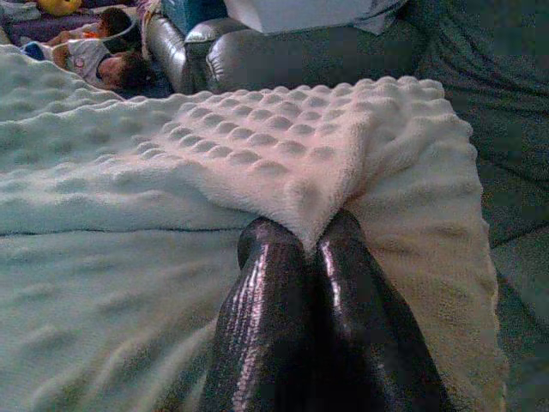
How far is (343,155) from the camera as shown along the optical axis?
11.3cm

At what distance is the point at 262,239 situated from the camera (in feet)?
0.261

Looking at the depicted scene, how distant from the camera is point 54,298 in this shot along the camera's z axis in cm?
9.1

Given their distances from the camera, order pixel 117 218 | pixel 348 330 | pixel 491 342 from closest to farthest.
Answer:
1. pixel 348 330
2. pixel 491 342
3. pixel 117 218

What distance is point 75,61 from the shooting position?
141.2 centimetres

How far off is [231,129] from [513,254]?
0.540 m

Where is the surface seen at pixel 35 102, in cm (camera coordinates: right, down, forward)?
(-11.8, -5.0, 16.9)

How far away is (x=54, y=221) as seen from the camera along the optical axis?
0.106m

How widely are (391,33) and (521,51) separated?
1.105 feet

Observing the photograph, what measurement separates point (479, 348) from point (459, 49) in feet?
2.715

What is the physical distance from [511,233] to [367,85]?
20.48 inches

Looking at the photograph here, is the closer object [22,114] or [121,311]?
[121,311]

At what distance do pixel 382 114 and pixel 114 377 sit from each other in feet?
0.443

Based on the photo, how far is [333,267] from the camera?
6.9 centimetres

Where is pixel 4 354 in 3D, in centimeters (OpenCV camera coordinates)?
(-6.1, 3.4, 7.8)

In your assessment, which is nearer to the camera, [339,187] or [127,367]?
[127,367]

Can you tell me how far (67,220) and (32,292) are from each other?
0.90 inches

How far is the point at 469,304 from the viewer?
3.55 inches

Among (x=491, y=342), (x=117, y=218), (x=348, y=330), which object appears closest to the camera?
(x=348, y=330)

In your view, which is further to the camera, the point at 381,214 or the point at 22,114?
the point at 22,114

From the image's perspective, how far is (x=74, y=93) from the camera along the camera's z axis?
181 millimetres

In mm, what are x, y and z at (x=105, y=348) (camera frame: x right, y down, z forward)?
(-40, 34, 81)

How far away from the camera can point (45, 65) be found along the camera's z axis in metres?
0.189
